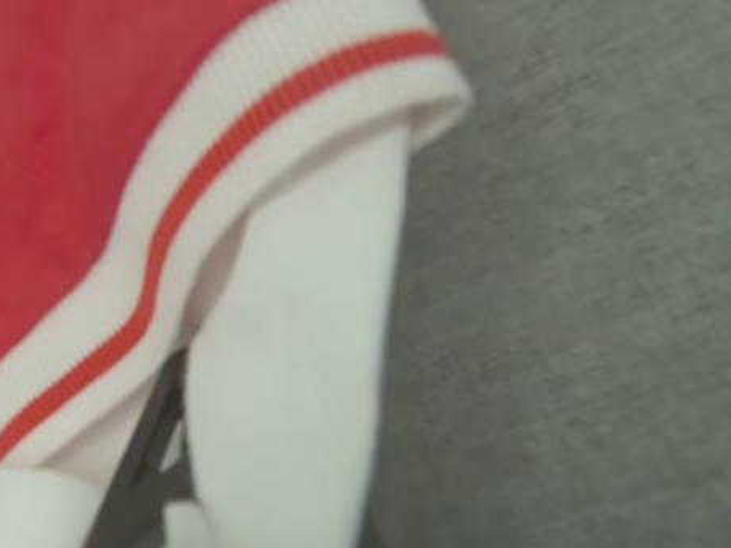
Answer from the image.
Distance of the surface at 707,295 from camera < 20 centimeters?
A. Yes
B. No
-> A. Yes
Estimate the distance that separates the surface at 496,441 and the surface at 619,319. Give it in centimetres.
-> 2 centimeters.
What's the camera's distance to the surface at 609,451?
A. 21 centimeters
B. 10 centimeters
-> B. 10 centimeters
what is distance of the surface at 619,319 to the camera
A. 21 centimeters
B. 10 centimeters
C. 15 centimeters
-> B. 10 centimeters
Report the depth value at the surface at 496,441.
A. 15 centimeters
B. 4 centimeters
C. 10 centimeters
D. 6 centimeters
-> C. 10 centimeters
How far from the camera would you say the surface at 579,537 is?
A. 9 centimeters
B. 13 centimeters
-> A. 9 centimeters
